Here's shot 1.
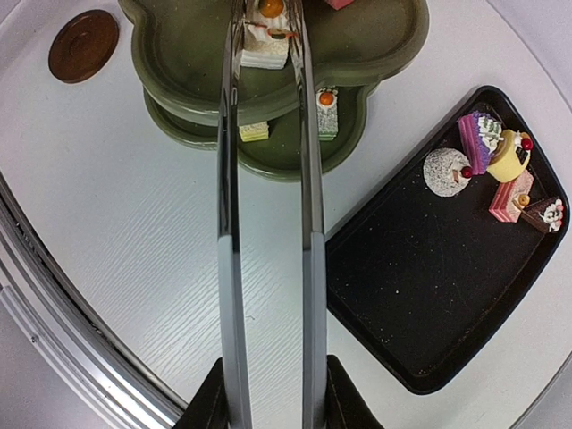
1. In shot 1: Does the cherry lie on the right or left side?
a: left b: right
b
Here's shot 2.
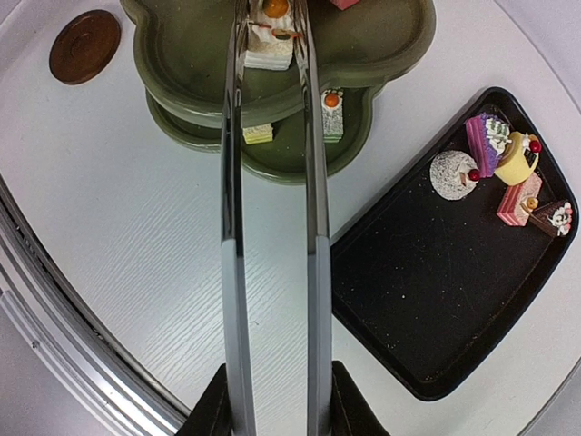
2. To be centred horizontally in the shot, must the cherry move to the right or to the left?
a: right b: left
b
